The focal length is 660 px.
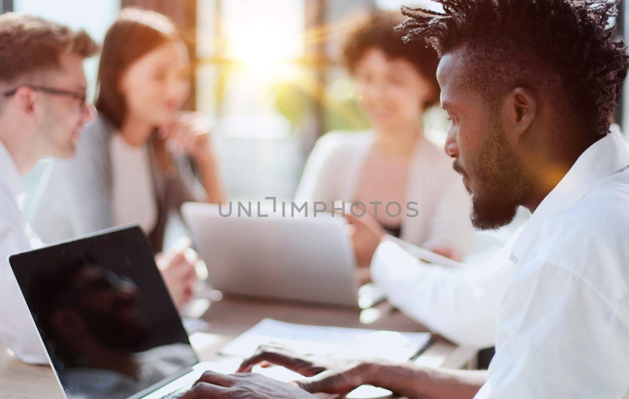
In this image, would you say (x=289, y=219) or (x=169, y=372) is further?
(x=289, y=219)

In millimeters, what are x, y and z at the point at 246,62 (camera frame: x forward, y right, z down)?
(3471, -358, -721)

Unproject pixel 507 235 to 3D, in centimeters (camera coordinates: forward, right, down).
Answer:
(282, 83, 15)

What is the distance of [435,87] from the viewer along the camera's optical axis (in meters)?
2.44

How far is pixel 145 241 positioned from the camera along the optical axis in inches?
52.9

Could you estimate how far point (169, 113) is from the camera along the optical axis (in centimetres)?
244

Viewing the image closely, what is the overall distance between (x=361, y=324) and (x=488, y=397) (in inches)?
30.5

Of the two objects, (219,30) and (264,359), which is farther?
(219,30)

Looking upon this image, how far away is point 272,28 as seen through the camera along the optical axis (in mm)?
3414

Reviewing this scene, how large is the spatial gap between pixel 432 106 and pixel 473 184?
62.3 inches

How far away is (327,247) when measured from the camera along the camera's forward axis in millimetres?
1579

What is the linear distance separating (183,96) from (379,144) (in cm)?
78

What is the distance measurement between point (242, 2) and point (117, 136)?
1.39 metres

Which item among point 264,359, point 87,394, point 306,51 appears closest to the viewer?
point 87,394

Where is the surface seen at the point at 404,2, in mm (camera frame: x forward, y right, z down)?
(2798, 381, -834)

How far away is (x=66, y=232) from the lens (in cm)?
223

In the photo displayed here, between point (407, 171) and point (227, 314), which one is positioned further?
point (407, 171)

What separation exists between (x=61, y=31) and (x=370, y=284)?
107 centimetres

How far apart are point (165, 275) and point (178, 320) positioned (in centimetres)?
29

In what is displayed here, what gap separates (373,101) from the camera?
2445mm

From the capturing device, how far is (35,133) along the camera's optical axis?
1606mm

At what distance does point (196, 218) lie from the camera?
5.61ft

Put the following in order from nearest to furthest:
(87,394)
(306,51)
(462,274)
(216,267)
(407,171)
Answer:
(87,394)
(462,274)
(216,267)
(407,171)
(306,51)
